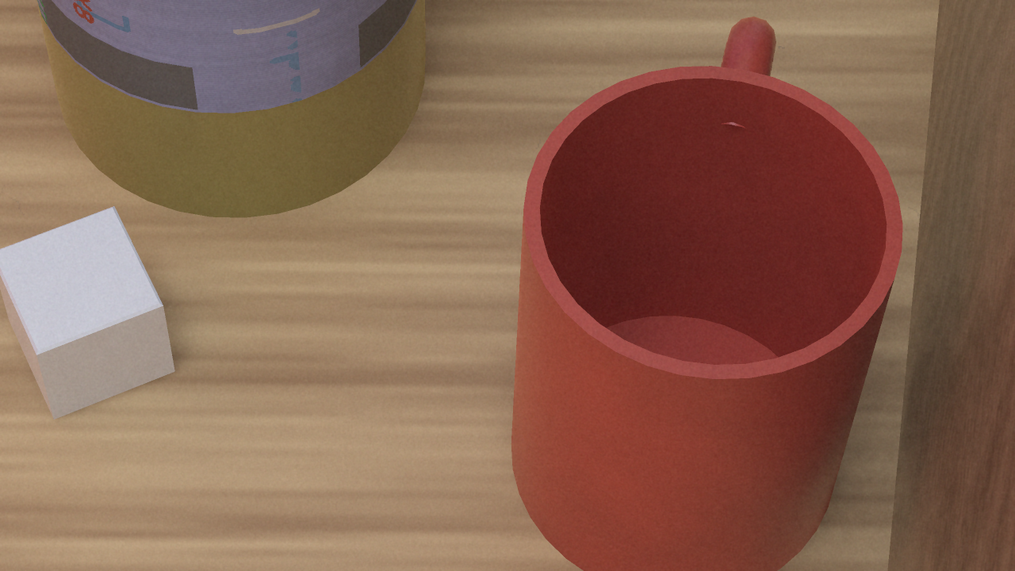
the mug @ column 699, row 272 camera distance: 52.5 centimeters
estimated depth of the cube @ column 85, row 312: 50.9 centimeters
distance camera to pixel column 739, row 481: 46.6 centimeters
